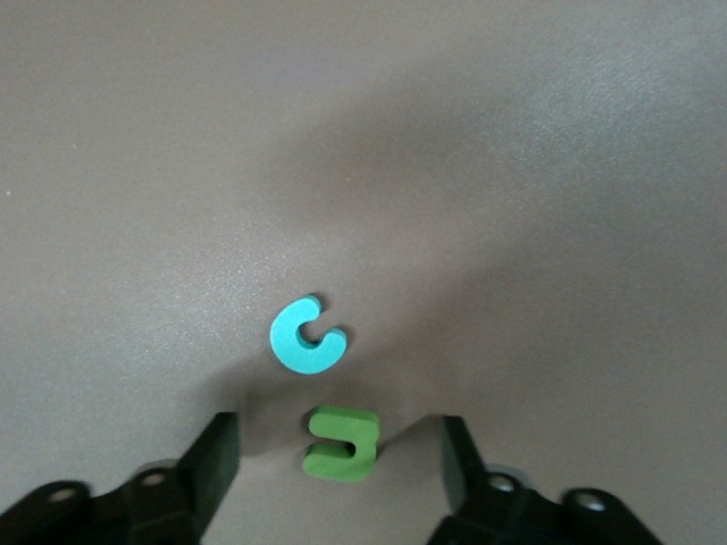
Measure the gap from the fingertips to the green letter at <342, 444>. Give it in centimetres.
0.8 centimeters
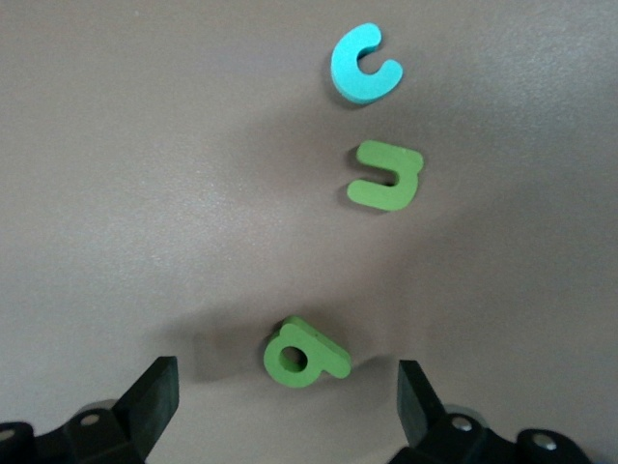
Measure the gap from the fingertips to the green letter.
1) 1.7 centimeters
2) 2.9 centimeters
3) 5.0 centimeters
1)
